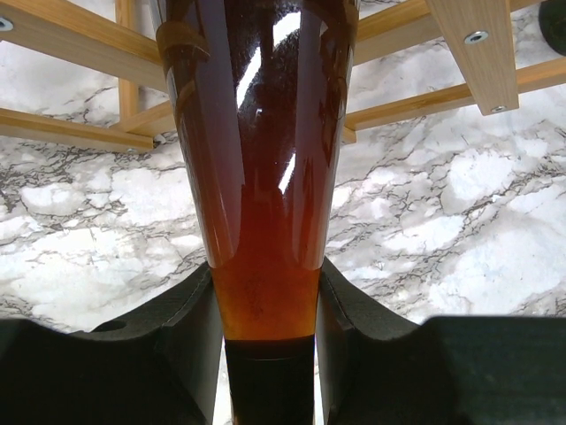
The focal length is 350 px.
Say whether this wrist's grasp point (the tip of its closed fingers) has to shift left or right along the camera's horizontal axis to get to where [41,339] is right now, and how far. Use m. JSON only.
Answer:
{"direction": "left", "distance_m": 0.020}

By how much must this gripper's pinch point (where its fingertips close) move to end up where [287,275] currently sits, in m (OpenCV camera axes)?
(0.007, -0.001, -0.045)

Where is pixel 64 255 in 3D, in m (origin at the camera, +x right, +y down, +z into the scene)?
(-0.154, 0.027, 0.238)

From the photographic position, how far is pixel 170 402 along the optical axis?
0.225ft

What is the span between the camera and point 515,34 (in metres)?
0.313

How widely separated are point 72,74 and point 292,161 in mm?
235

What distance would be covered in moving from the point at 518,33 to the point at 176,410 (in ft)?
1.303

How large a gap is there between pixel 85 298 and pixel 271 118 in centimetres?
22.1

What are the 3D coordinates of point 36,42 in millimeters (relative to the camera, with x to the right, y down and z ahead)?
(-87, -61, 120)

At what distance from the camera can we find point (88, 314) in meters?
0.239

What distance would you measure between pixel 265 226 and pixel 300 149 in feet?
0.075

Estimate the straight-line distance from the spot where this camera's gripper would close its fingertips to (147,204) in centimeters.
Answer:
14.0

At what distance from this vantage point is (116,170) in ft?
0.810

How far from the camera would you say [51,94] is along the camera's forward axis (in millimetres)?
242

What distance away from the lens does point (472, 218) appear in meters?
0.295

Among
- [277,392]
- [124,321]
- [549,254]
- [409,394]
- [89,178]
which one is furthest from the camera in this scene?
[549,254]

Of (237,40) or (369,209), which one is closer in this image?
(237,40)

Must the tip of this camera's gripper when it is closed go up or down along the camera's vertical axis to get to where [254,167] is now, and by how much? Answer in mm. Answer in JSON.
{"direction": "up", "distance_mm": 31}

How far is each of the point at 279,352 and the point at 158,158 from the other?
0.189 metres

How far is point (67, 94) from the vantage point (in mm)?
244

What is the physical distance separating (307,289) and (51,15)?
122 mm

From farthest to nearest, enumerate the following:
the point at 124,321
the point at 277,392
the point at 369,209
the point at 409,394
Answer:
the point at 369,209 → the point at 277,392 → the point at 124,321 → the point at 409,394

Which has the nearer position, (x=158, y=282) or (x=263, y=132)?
(x=263, y=132)

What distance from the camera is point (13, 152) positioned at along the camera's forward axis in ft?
0.774

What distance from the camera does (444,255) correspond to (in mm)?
289

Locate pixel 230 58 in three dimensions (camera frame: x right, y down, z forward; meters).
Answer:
(-0.013, -0.036, 0.079)

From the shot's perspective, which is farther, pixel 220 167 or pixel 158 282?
pixel 158 282
